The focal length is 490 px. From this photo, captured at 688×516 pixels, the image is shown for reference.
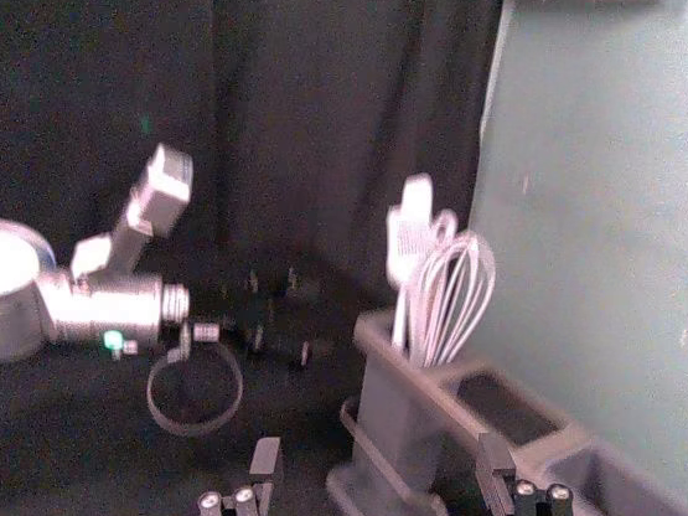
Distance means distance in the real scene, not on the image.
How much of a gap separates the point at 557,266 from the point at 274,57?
23.20 inches

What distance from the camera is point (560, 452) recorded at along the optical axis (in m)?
0.249

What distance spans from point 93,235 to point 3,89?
0.766ft

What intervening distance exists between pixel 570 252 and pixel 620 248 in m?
0.083

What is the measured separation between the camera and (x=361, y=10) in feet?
2.636

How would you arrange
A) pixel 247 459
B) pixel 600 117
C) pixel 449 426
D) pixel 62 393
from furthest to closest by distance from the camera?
pixel 600 117
pixel 62 393
pixel 247 459
pixel 449 426

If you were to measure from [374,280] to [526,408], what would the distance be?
758mm

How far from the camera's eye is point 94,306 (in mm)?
378

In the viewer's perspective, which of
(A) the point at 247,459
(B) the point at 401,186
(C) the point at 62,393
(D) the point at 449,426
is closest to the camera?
(D) the point at 449,426

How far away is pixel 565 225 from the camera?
82.1 cm

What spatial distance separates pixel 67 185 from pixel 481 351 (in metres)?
0.819

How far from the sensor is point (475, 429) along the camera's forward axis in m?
0.256

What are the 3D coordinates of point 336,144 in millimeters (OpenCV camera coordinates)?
(-13, -204, 886)

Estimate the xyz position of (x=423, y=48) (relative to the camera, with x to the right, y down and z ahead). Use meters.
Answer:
(0.139, -0.367, 0.863)

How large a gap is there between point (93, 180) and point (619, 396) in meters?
0.902

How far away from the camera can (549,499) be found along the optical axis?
0.124m

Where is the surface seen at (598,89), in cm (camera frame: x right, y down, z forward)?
(38.9, -25.7, 74.7)

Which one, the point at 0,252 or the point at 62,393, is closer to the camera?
the point at 0,252

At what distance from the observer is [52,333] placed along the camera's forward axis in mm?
376

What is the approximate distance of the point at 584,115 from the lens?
30.33 inches

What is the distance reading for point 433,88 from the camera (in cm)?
89.1

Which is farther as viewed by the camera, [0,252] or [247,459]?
[247,459]

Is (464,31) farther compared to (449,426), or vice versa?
(464,31)
